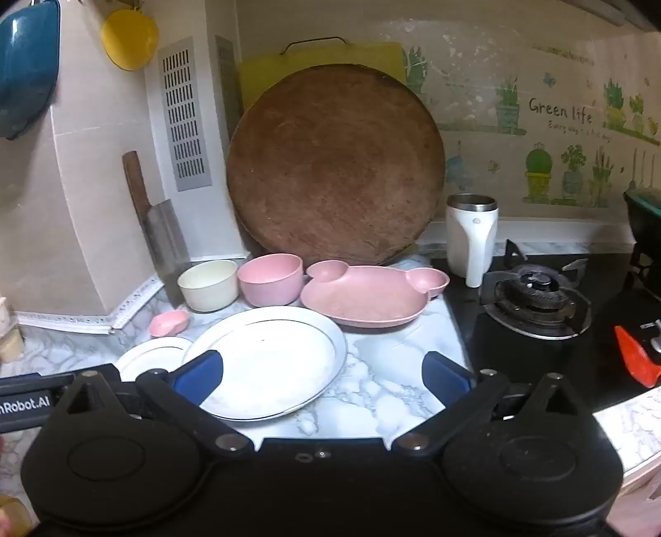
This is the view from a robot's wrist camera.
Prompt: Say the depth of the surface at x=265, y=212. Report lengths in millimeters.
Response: approx. 535 millimeters

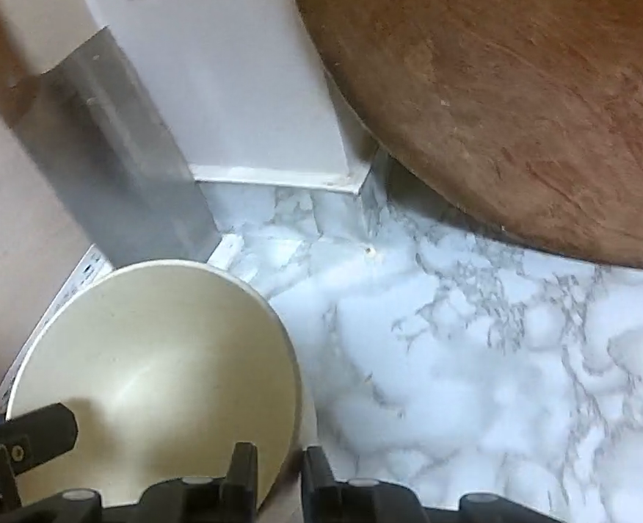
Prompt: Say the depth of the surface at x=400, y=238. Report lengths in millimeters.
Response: approx. 399 millimeters

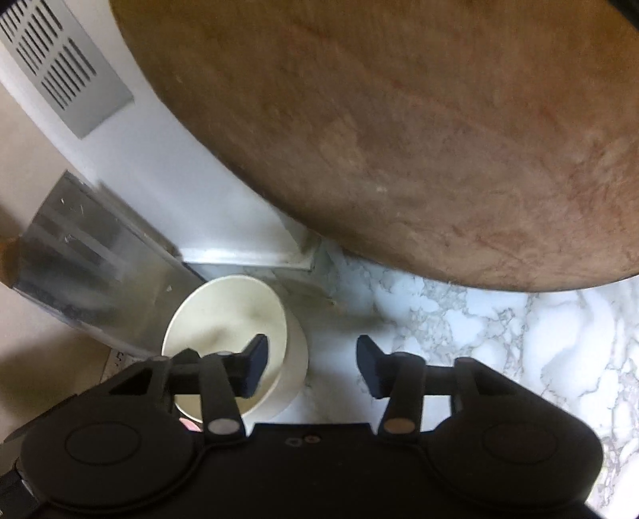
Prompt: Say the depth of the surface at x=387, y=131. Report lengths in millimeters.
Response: approx. 95 millimeters

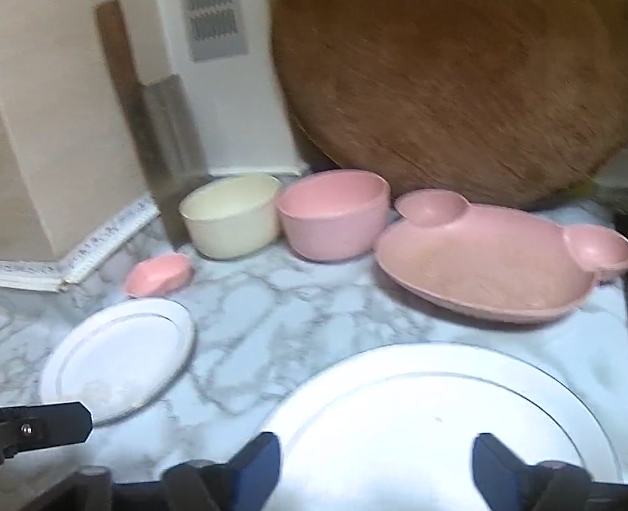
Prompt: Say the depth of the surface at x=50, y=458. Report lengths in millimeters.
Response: approx. 326 millimeters

